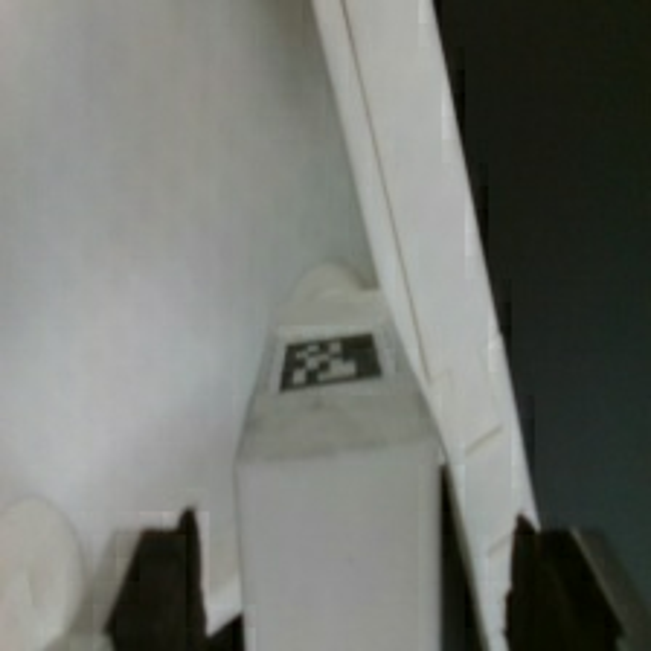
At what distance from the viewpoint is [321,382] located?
0.089 m

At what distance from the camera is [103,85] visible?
146 mm

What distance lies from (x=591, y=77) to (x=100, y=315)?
0.168m

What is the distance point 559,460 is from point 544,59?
0.080 m

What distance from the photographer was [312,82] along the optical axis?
0.482 ft

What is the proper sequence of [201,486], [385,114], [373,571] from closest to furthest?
[373,571]
[385,114]
[201,486]

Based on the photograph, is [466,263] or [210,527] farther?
[210,527]

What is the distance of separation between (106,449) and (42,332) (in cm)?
3.1

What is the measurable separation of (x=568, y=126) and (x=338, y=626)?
127 millimetres

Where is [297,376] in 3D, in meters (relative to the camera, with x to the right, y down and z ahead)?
(-0.007, 0.006, 0.093)

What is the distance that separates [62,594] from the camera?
0.163 metres

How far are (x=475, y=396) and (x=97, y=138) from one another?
0.126 meters

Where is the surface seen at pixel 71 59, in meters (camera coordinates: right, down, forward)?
(-0.081, -0.046, 0.145)

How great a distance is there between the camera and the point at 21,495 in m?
0.165

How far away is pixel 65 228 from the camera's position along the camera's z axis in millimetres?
152

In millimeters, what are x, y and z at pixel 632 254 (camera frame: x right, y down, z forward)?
(103, -13, 158)

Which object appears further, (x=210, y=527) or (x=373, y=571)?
(x=210, y=527)

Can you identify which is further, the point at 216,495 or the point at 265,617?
the point at 216,495

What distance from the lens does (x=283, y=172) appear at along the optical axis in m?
0.151

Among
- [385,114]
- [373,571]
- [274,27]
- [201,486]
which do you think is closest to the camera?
[373,571]

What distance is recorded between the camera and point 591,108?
5.92 inches

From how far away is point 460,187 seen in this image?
12.5cm

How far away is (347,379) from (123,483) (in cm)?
11.2
